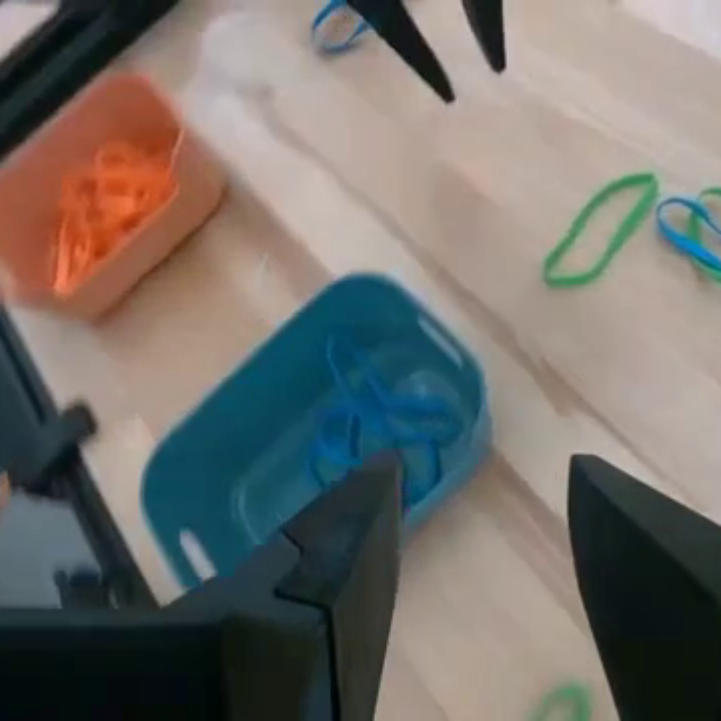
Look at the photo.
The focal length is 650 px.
How far must the jaws travel forward to reach the level of the orange basket @ (117, 113)?
Options: 16 centimetres | 35 centimetres | 3 centimetres | 7 centimetres
Answer:
35 centimetres
Tell me the along-axis distance from the gripper's tips to the blue basket @ (229, 481).
Options: 20 centimetres | 34 centimetres
Answer:
20 centimetres
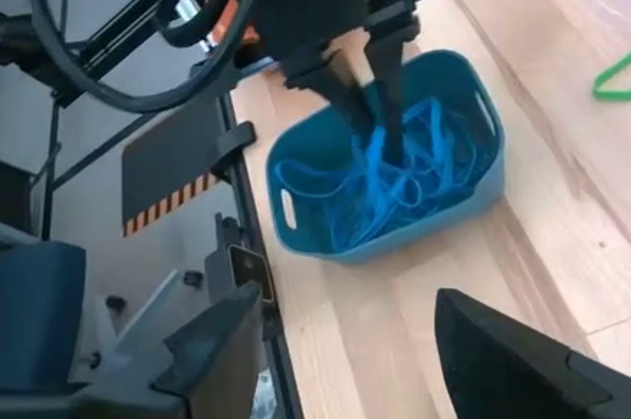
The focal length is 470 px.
How far must the jaws travel forward to reach the level of the blue basket @ (440, 76)?
Options: 2 centimetres | 22 centimetres | 5 centimetres | 11 centimetres
Answer:
22 centimetres
